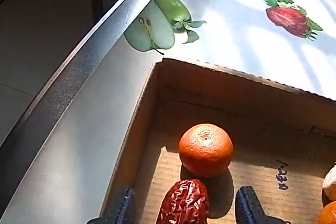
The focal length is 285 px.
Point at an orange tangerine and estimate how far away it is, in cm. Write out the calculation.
Pixel: (204, 148)
Endpoints: (197, 124), (214, 176)
Span in pixels = sqrt((214 - 197)^2 + (176 - 124)^2) = 55 px
True span: about 3.3 cm
Depth = focal length * true span / span in pixels = 285 * 3.3 / 55 = 17.1 cm
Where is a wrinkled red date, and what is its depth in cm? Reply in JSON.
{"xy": [182, 215], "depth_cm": 14.2}
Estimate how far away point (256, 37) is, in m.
0.278
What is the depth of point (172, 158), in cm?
18.5
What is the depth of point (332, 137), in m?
0.212
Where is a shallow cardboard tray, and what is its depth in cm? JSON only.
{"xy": [261, 86], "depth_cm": 18.8}
